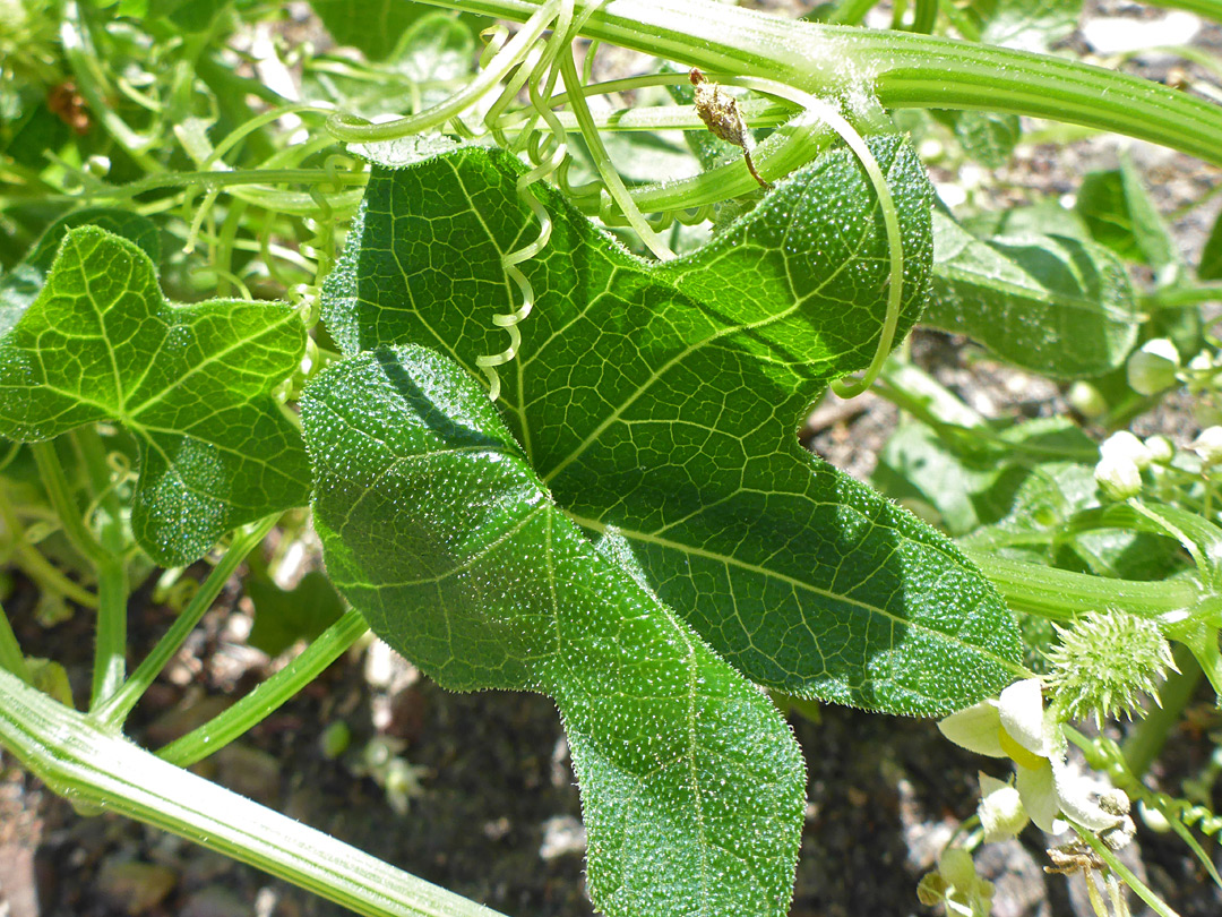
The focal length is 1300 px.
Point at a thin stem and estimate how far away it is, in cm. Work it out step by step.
Location: (106, 572)
Edge pixels: (94, 428), (113, 692)
Apparent size = √((113 - 94)² + (692 - 428)²) = 265 px
True size ≈ 2.5 cm
Distance = focal length × true size / apparent size = 1300 × 2.5 / 265 = 12.3 cm
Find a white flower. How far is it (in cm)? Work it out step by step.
Location: (1030, 757)
Edge pixels: (980, 702), (1098, 830)
Apparent size = √((1098 - 980)² + (830 - 702)²) = 174 px
True size ≈ 1.3 cm
Distance = focal length × true size / apparent size = 1300 × 1.3 / 174 = 9.7 cm
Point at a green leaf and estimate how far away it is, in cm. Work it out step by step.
Location: (700, 411)
Edge pixels: (412, 166), (1008, 680)
Apparent size = √((1008 - 412)² + (680 - 166)²) = 787 px
True size ≈ 5.7 cm
Distance = focal length × true size / apparent size = 1300 × 5.7 / 787 = 9.4 cm
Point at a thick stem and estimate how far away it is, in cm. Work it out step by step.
Location: (1081, 590)
Edge pixels: (963, 550), (1197, 605)
Apparent size = √((1197 - 963)² + (605 - 550)²) = 240 px
True size ≈ 1.8 cm
Distance = focal length × true size / apparent size = 1300 × 1.8 / 240 = 9.8 cm
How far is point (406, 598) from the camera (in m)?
0.10
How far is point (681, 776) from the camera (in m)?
0.09
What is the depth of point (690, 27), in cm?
9.5
